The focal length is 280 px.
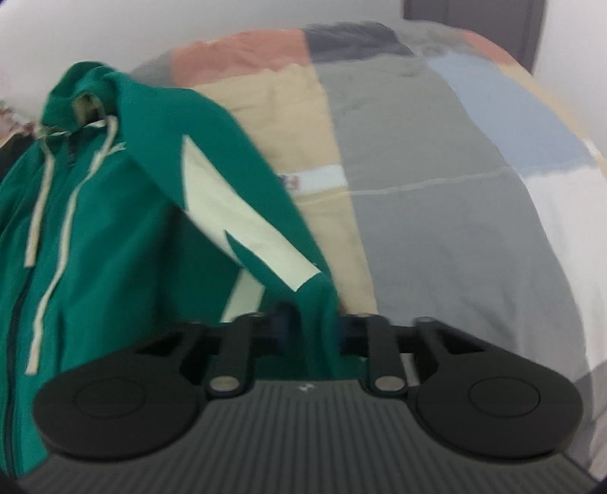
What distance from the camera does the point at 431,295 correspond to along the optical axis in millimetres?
177

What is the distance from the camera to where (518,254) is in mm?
189

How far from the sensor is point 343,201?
9.08 inches

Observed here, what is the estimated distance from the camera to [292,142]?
0.28 metres

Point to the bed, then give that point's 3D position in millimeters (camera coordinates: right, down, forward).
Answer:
(436, 159), at (129, -76, 261)

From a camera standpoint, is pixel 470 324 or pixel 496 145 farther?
pixel 496 145

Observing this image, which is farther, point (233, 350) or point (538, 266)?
point (538, 266)

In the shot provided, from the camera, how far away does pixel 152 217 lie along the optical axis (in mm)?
200

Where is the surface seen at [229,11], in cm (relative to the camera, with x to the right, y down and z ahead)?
(-38.1, -106.7, 100.9)

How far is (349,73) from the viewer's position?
346mm

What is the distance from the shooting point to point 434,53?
1.281 ft

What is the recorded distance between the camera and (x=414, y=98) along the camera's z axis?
0.32m

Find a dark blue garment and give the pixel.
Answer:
[13,151]

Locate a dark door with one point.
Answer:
[474, 15]

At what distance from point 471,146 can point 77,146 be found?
1.804ft

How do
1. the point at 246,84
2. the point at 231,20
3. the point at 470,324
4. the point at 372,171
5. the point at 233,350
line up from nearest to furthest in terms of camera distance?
1. the point at 233,350
2. the point at 470,324
3. the point at 372,171
4. the point at 246,84
5. the point at 231,20

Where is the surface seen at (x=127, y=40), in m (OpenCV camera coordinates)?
(-0.904, -0.971, 0.942)

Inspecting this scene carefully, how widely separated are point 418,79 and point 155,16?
4.370 ft

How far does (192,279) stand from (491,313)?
21.3cm

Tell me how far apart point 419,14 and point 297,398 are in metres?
1.69
